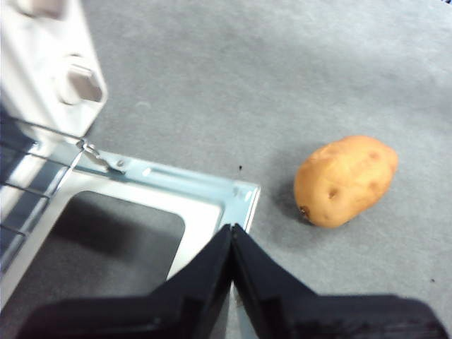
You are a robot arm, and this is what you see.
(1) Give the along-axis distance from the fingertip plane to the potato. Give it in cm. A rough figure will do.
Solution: 12
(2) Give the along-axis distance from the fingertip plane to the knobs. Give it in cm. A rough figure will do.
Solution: 14
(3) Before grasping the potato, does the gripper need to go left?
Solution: No
